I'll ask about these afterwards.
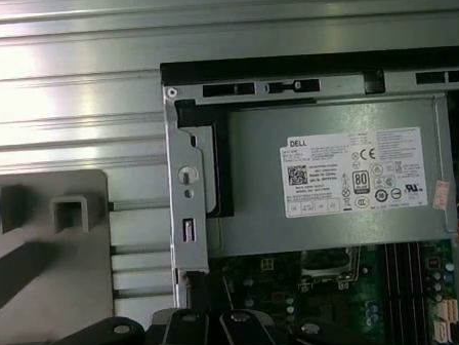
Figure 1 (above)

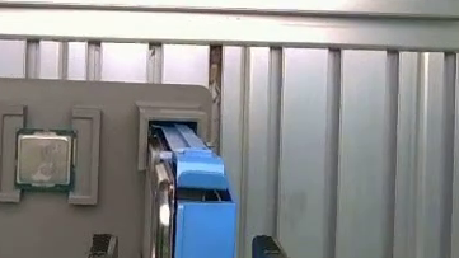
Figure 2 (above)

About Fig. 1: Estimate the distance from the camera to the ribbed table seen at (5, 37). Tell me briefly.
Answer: Somewhere near 37.5 cm.
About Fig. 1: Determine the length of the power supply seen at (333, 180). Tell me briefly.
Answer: Looks like 11.9 cm.
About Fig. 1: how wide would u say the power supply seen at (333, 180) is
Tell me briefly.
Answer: 7.7 cm wide.
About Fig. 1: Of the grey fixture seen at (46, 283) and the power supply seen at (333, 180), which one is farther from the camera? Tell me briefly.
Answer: Looks like the grey fixture.
